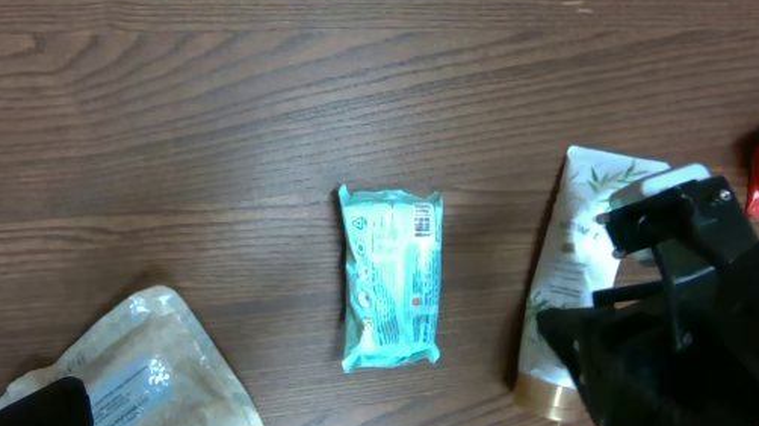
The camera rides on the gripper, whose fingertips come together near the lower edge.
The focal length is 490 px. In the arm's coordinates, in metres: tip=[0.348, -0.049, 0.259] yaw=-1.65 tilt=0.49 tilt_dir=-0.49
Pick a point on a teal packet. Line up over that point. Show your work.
Teal packet: at (392, 221)
Spot straight below the gripper: (260, 274)
Gap right in the picture: about 0.090 m
Gap up in the picture: about 0.039 m
Picture right, in the arm's axes = (cos(yaw), sin(yaw)) = (cos(-1.65), sin(-1.65)) = (-0.079, -0.997)
Picture up, in the arm's axes = (-sin(yaw), cos(yaw)) = (0.997, -0.079)
Move = gap right * picture right + gap up * picture up = 0.090 * (-0.079, -0.997) + 0.039 * (0.997, -0.079) = (0.032, -0.093) m
New position = tip + move = (0.348, -0.049) + (0.032, -0.093) = (0.380, -0.142) m
Length of the move = sqrt(0.032^2 + (-0.093)^2) = 0.098 m
Lined up already (within 0.02 m)? 0.098 >= 0.02, so no
